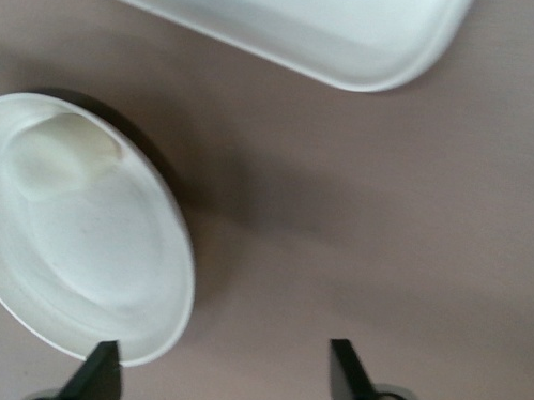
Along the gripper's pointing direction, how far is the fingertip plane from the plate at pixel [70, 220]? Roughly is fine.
around 14cm

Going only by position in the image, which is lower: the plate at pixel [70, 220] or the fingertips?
the fingertips

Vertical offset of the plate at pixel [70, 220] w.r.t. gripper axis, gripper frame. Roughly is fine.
3cm up

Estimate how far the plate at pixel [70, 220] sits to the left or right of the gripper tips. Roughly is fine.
12cm to the left

